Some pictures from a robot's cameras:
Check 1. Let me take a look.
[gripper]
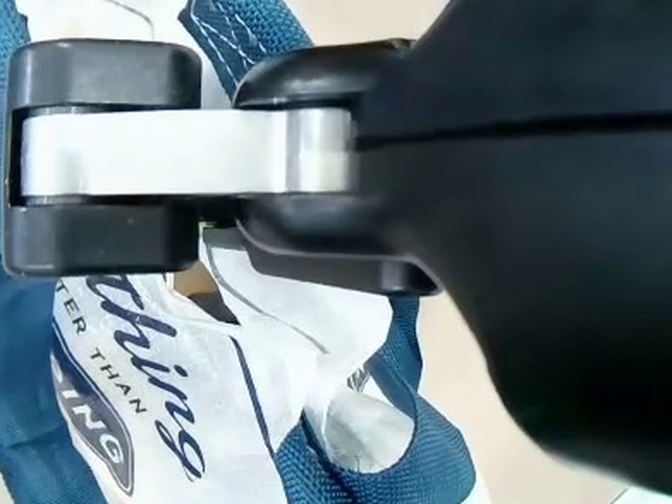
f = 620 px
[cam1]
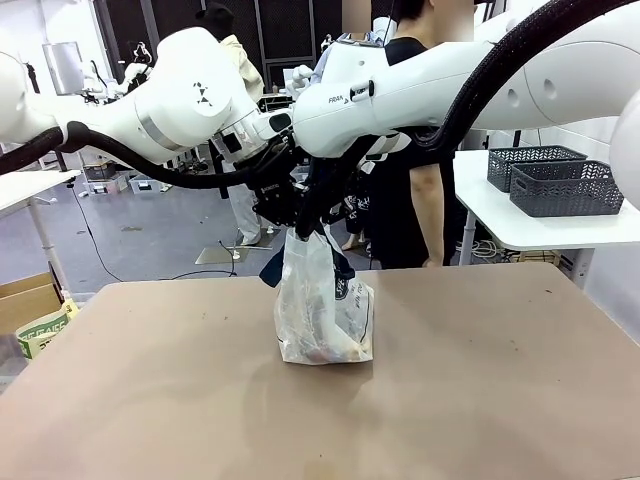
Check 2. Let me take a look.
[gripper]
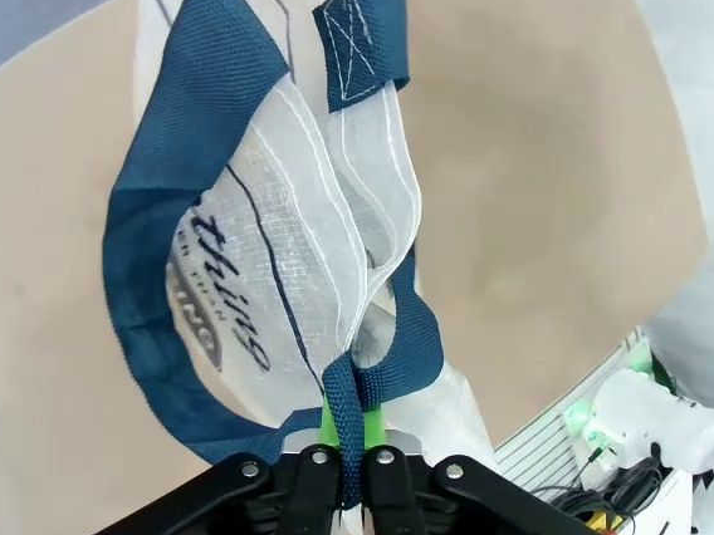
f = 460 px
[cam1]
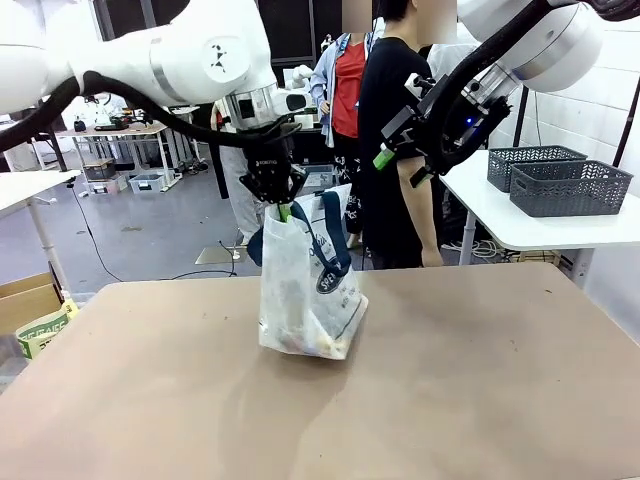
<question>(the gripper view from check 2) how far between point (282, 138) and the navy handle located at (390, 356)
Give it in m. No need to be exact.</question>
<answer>Estimated: 0.07 meters.</answer>
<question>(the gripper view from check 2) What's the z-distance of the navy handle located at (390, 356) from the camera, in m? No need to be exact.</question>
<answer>The navy handle located at (390, 356) sits about 0.13 meters away.</answer>
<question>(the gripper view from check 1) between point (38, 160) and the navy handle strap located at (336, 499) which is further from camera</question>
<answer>My answer is the navy handle strap located at (336, 499).</answer>
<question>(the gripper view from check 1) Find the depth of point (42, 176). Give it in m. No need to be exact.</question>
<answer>About 0.07 meters.</answer>
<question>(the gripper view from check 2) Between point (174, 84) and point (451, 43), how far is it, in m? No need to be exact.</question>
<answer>My estimate is 0.37 meters.</answer>
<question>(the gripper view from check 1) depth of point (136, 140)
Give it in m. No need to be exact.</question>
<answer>0.07 meters or so.</answer>
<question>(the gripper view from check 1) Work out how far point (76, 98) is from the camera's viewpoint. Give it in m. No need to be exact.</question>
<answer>Close to 0.07 meters.</answer>
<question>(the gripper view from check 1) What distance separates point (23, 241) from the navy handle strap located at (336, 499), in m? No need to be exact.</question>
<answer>Around 0.08 meters, point to point.</answer>
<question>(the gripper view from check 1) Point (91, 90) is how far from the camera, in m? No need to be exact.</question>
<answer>The depth is 0.07 meters.</answer>
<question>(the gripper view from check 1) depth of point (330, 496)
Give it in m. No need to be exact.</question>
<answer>Estimated at 0.12 meters.</answer>
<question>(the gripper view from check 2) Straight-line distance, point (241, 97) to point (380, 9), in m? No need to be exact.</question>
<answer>Close to 0.04 meters.</answer>
